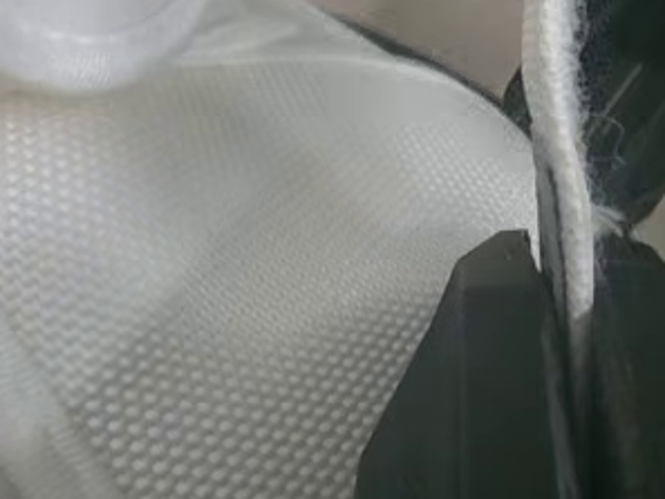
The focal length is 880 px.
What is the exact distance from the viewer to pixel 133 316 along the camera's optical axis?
0.331 feet

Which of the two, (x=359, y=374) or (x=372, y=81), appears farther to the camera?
(x=372, y=81)

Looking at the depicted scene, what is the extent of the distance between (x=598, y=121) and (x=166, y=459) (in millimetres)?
96

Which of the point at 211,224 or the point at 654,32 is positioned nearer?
the point at 211,224

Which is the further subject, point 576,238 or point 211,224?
point 211,224

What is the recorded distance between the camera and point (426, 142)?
0.133m

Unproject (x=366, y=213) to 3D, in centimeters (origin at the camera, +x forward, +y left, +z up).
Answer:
(11.8, -0.5, 0.5)

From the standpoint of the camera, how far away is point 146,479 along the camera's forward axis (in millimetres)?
90

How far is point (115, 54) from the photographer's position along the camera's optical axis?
0.115 m

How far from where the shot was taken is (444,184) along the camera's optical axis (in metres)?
0.125

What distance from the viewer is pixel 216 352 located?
0.324 feet

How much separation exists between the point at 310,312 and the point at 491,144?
0.160 ft

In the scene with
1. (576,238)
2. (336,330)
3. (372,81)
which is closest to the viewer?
(576,238)

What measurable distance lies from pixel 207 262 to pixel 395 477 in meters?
0.051

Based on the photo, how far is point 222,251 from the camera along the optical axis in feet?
0.359

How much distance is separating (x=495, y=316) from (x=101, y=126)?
0.066 m

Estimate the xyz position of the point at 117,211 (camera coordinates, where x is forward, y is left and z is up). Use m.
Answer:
(0.109, 0.025, 0.005)

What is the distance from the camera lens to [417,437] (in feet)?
0.210

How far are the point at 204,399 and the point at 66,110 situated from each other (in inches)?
1.74

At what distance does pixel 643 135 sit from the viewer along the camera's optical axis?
0.149 metres

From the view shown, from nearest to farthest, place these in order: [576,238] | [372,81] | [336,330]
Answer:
1. [576,238]
2. [336,330]
3. [372,81]

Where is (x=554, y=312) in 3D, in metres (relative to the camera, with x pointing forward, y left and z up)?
(0.071, -0.018, -0.005)

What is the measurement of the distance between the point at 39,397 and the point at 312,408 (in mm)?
27
